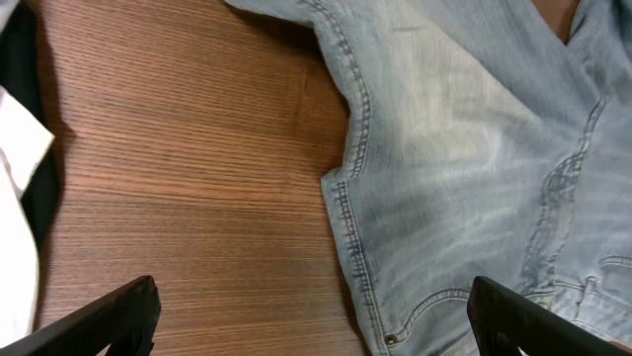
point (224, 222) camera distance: 8 inches
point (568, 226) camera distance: 13 inches
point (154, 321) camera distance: 4 inches
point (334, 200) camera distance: 9 inches
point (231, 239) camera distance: 8 inches
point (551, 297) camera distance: 13 inches
